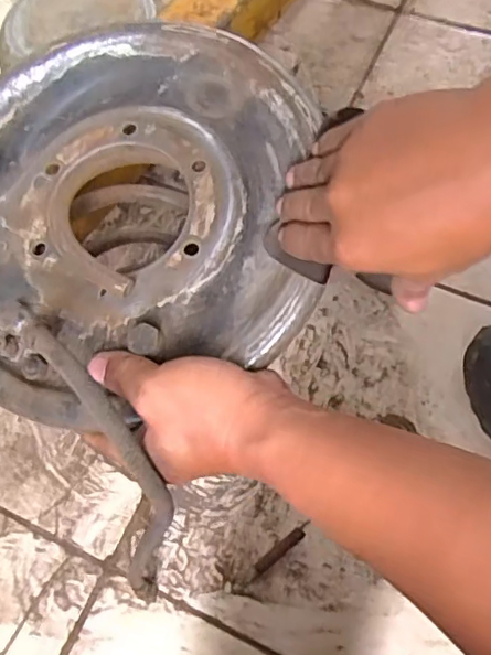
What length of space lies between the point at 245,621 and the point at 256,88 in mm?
441

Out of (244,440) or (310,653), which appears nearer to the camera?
(244,440)

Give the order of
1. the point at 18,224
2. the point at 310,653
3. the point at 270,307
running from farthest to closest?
the point at 310,653 > the point at 18,224 > the point at 270,307

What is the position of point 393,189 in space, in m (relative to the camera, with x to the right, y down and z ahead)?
(0.062, -0.058, 0.270)

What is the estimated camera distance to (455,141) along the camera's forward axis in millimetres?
255

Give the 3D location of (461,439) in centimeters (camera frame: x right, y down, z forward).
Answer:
(21.1, 10.9, 63.7)

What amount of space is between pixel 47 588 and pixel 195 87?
0.45 metres

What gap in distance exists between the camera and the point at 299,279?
36.2 centimetres

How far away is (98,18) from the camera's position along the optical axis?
69.9 cm

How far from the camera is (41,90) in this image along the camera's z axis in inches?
17.19

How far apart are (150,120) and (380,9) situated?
2.009 feet

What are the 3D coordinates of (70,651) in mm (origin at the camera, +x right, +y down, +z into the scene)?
(-152, 280, 564)

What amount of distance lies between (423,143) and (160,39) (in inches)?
9.36

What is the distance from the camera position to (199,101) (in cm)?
43.1

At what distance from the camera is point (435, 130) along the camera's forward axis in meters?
0.26

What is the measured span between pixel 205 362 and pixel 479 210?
0.15m

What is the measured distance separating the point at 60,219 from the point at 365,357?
15.27 inches

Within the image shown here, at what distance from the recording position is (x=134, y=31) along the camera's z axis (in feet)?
1.40

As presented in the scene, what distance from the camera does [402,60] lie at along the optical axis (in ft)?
2.76

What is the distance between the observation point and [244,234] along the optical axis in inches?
15.63

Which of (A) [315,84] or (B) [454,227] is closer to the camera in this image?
(B) [454,227]

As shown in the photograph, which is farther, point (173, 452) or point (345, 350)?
point (345, 350)

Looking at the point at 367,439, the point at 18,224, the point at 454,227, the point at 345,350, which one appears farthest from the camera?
the point at 345,350
